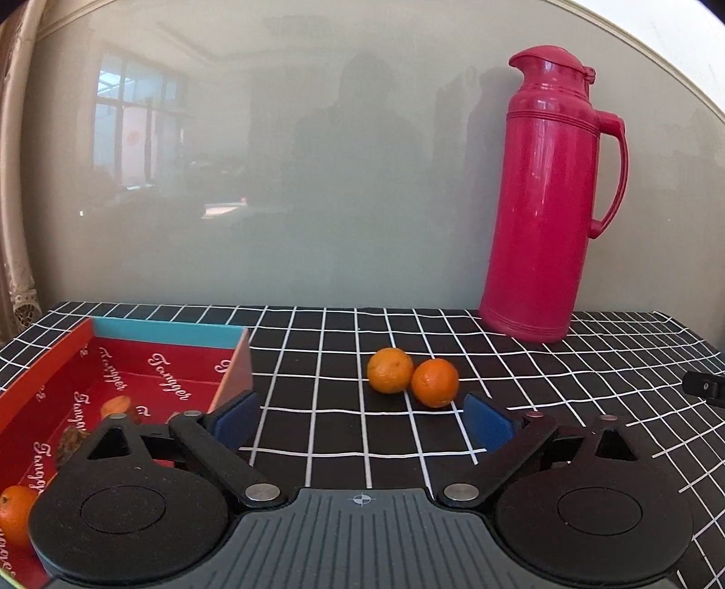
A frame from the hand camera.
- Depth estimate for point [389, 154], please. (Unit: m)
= 0.406
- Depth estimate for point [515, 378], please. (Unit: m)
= 0.310
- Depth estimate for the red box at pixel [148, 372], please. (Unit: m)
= 0.264
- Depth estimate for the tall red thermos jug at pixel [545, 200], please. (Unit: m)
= 0.331
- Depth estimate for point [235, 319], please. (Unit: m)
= 0.392
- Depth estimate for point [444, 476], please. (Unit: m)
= 0.202
